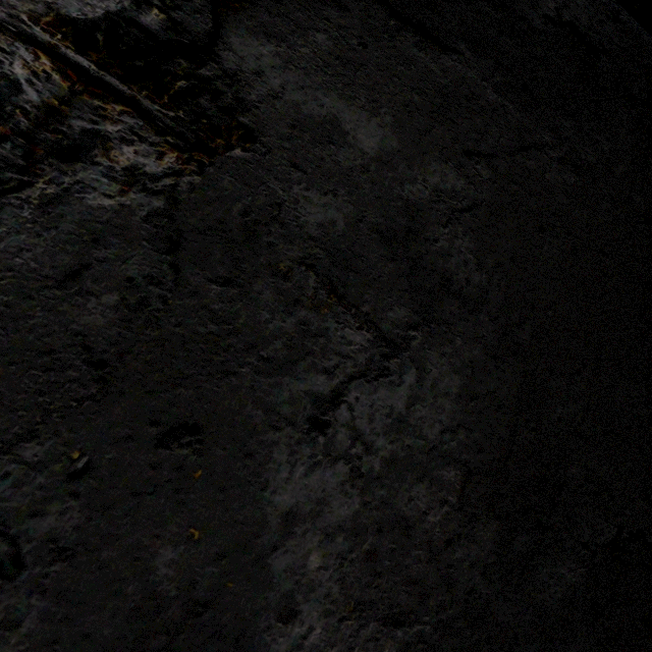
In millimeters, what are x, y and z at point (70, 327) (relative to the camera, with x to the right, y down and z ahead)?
(-738, 4, 943)

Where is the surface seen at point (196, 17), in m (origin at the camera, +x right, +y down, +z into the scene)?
(-0.51, -1.20, 1.27)

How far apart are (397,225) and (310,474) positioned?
3.40ft

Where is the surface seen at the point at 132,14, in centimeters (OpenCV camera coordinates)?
(-71, -114, 119)

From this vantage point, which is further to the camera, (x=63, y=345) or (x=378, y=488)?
(x=378, y=488)

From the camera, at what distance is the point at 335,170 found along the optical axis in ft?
4.42

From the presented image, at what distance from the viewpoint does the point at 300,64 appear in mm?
1393

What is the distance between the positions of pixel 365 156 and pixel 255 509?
1416 mm

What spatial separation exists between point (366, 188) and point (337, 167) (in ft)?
0.48

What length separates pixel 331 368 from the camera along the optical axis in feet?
3.85

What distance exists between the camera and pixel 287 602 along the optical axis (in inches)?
38.8

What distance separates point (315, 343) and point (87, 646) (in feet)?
3.27

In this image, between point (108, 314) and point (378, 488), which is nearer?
point (108, 314)

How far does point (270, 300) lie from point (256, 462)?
0.54 meters

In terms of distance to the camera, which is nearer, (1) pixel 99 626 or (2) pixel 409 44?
(1) pixel 99 626

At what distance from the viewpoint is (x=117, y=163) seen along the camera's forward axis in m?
1.07

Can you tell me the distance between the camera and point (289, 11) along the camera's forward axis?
1.43m

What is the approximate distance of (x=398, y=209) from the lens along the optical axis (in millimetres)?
1413

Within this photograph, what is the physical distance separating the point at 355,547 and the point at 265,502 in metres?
0.34

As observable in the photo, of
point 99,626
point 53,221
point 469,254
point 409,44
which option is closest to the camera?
point 99,626

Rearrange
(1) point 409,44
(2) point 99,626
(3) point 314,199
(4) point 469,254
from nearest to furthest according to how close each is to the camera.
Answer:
(2) point 99,626
(3) point 314,199
(4) point 469,254
(1) point 409,44

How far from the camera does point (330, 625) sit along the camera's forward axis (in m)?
1.01

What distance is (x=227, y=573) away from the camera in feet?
3.12
